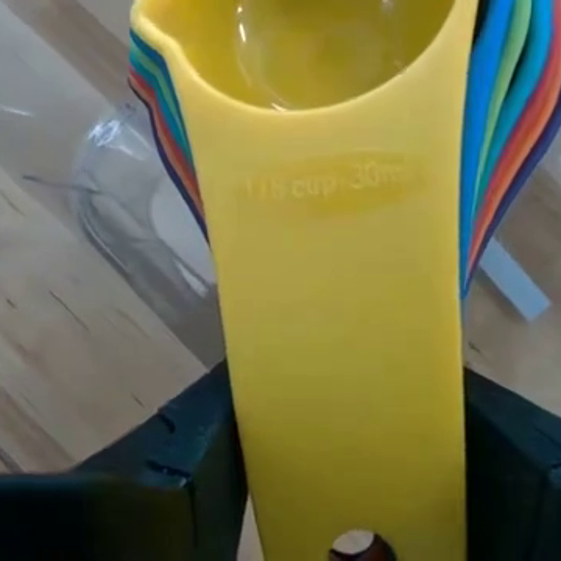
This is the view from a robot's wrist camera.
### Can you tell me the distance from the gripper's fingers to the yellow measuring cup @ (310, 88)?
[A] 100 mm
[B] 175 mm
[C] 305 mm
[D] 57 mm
D

